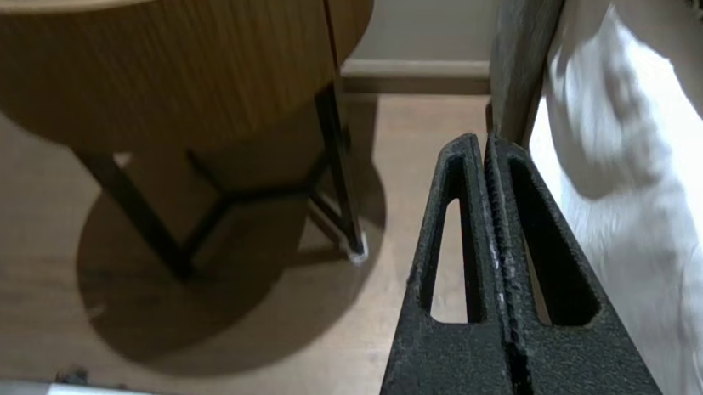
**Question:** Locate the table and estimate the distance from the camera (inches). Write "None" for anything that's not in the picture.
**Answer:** (155, 75), 16.7 inches

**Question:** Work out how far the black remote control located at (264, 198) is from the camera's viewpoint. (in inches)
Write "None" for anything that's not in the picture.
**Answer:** None

